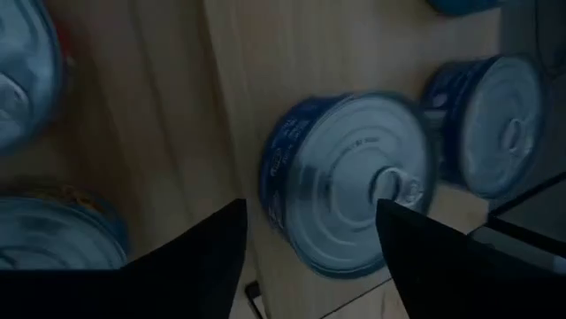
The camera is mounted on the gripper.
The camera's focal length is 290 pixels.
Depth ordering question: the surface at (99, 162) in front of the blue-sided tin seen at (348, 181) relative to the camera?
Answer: no
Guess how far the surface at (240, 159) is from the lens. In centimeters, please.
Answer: ~13.3 cm
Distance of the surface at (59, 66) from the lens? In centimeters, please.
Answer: ~10.7 cm
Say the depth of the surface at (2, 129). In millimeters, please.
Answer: ~103 mm
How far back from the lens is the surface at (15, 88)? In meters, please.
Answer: ~0.103 m
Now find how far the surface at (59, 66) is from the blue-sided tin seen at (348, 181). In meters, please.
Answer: ~0.122 m
